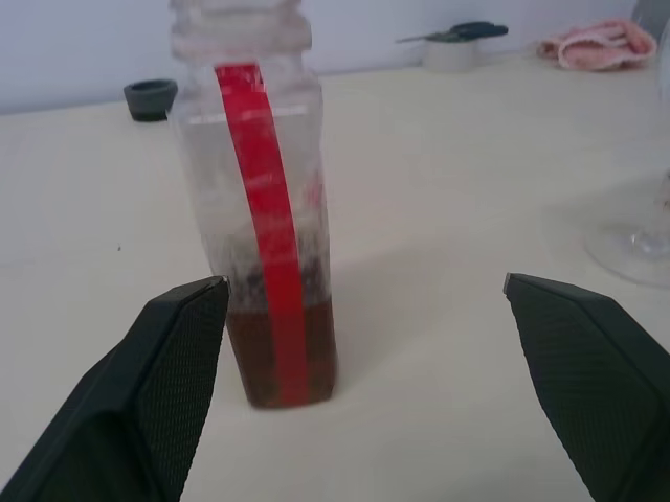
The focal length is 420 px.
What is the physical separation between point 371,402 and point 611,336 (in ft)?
0.42

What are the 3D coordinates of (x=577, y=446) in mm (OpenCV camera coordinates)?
(44, 35, 74)

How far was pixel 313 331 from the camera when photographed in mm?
163

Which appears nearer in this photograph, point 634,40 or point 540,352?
point 540,352

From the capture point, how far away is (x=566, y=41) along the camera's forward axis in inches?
24.76

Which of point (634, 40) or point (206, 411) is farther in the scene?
point (634, 40)

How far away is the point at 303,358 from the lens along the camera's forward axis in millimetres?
167

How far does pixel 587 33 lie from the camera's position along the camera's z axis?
0.62 metres

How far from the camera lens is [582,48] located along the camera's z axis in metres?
0.63

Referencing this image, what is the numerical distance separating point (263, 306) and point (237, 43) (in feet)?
0.28

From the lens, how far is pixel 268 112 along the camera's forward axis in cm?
12.0

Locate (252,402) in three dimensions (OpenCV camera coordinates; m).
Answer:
(-0.036, 0.064, 0.179)

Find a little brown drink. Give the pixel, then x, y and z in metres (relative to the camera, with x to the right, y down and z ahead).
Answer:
(281, 350), at (-0.021, 0.038, 0.162)

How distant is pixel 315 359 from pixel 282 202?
7.1 centimetres

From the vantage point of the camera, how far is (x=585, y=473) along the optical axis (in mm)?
73

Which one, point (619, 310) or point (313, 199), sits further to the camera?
point (313, 199)

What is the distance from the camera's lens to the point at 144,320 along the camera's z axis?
72 mm

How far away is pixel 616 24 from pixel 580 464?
787mm
